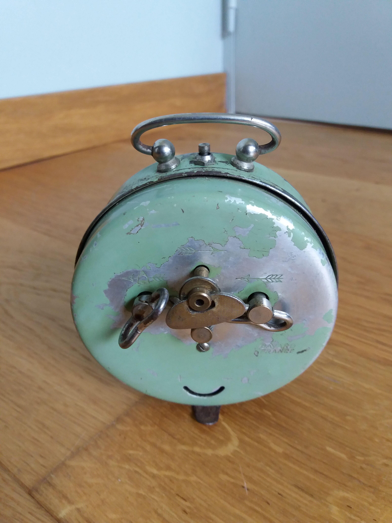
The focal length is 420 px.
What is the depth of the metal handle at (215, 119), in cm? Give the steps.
Edge pixels: (131, 134), (280, 133)
Real span ~ 4.7 cm
Span in pixels = sqrt((280 - 131)**2 + (134 - 133)**2) = 149 px
Depth = focal length * real span / span in pixels = 420 * 4.7 / 149 = 13.2 cm
